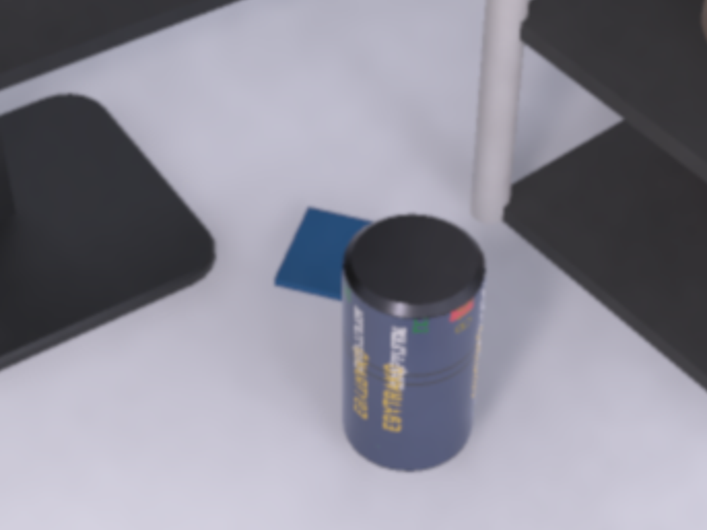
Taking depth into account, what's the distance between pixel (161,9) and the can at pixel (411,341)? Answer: 0.249 m
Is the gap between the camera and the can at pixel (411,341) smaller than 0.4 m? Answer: no
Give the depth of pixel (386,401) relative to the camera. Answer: 0.861 m
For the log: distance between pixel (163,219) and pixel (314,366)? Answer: 0.128 m
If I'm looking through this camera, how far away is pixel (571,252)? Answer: 0.993 m
